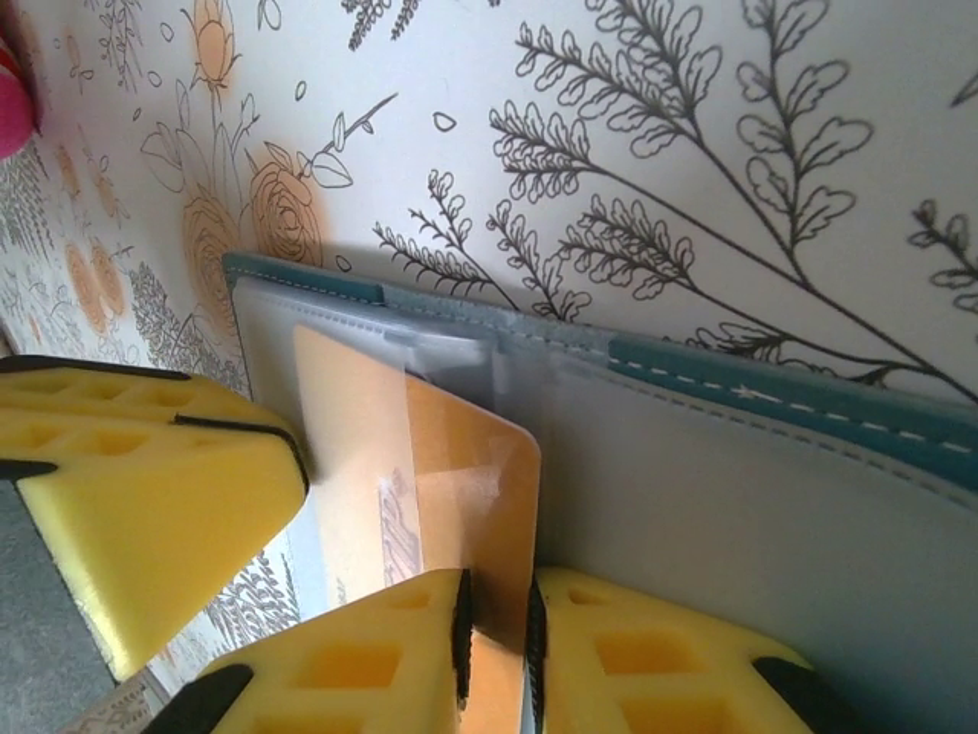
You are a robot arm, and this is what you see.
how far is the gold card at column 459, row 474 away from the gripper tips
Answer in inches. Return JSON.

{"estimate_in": 0.8}

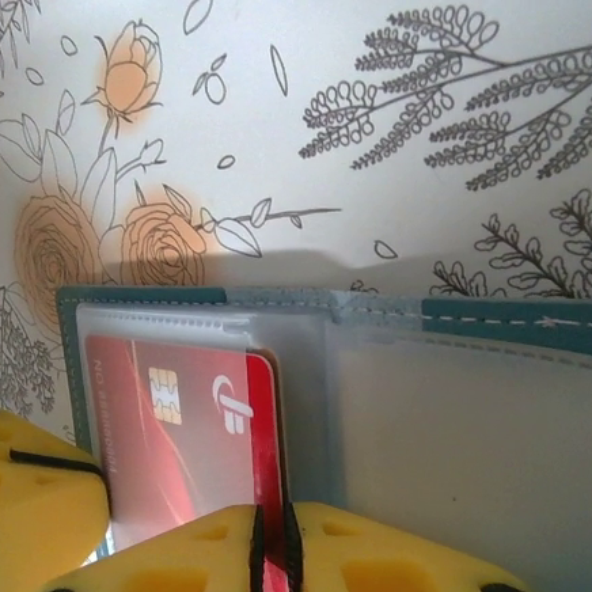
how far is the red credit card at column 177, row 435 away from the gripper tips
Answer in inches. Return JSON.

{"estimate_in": 1.0}

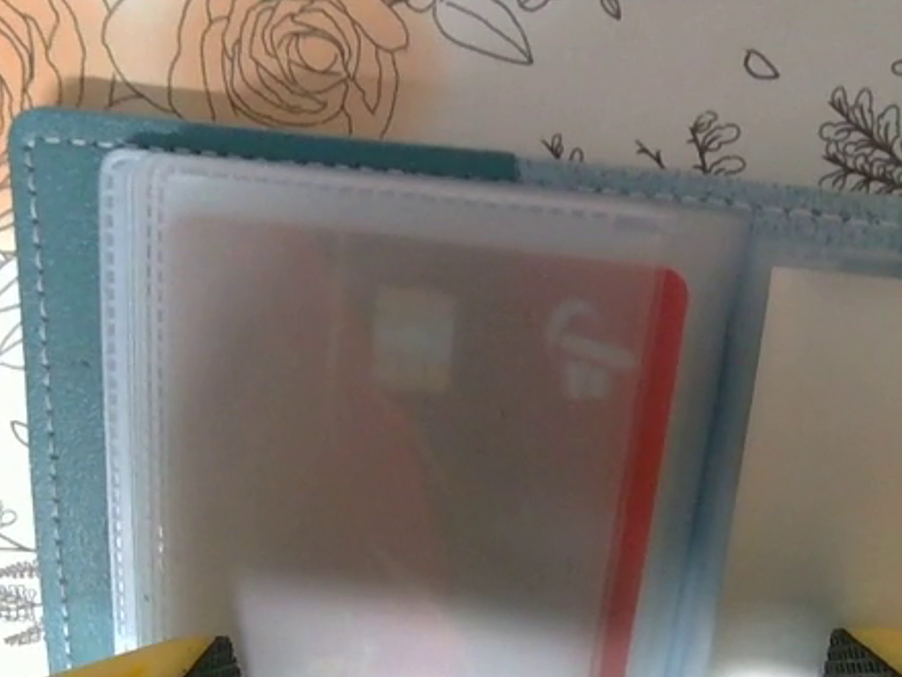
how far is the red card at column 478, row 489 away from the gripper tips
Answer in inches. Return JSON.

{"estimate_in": 0.9}

